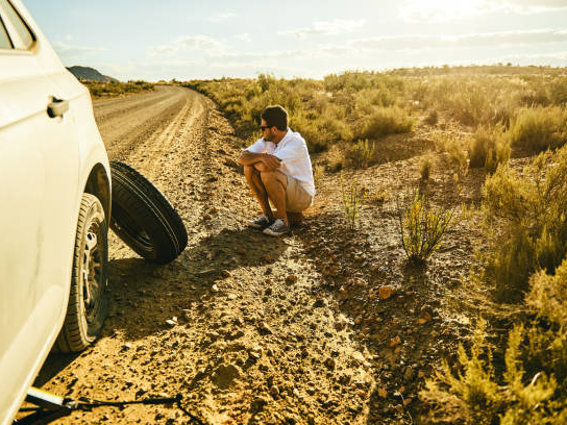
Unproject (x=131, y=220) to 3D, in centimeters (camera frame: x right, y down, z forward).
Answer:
(-130, 7, 334)

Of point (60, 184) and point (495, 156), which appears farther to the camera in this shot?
point (495, 156)

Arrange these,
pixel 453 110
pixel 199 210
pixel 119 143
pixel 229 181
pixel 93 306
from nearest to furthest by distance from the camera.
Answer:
pixel 93 306
pixel 199 210
pixel 229 181
pixel 119 143
pixel 453 110

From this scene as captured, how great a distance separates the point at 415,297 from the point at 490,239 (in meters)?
0.84

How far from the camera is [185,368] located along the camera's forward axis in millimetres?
2426

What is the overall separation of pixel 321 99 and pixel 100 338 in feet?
43.3

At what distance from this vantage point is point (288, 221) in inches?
199

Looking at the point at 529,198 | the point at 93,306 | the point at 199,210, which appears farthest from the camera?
the point at 199,210

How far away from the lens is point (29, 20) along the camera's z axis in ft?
6.68

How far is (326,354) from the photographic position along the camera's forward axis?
9.09ft

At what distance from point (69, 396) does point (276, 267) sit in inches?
87.2

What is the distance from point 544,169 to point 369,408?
4.23 meters

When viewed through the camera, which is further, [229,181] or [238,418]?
[229,181]

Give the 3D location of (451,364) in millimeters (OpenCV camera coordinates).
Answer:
(1040, 939, 2473)

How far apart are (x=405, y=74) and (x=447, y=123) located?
36911 mm

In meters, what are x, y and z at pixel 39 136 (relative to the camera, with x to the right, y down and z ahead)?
(-0.97, -0.30, 1.53)

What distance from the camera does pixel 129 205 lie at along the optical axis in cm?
304

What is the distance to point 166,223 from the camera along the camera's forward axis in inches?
126

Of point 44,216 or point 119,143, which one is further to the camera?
point 119,143

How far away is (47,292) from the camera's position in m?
1.53

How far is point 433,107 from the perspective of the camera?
38.7 feet

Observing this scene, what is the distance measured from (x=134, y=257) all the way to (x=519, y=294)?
316 centimetres

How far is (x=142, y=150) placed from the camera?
805 cm
